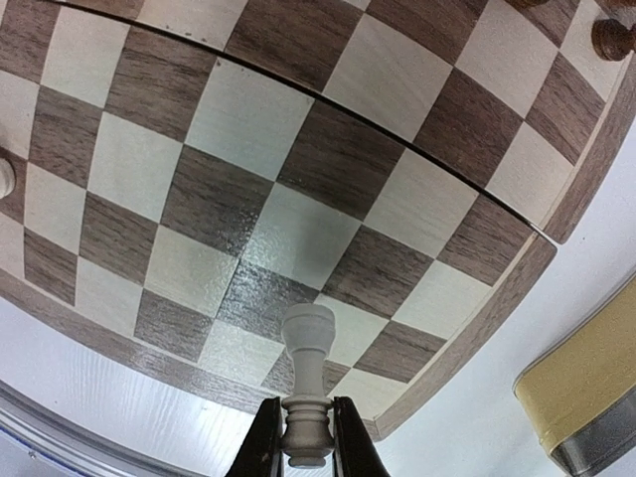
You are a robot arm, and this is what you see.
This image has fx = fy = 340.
- Check whether the distance from the camera to pixel (426, 164) is below 0.2 m. (Y/N)
- Y
- How far does pixel (94, 330) lie from the point of view of this shot? (Unit: m)
- roughly 0.132 m
- How far back from the lens is pixel (445, 237)? (Unit: m)
- roughly 0.111 m
- how far away is pixel (43, 438) from the camera in this shot
(Unit: m)
- roughly 0.217 m
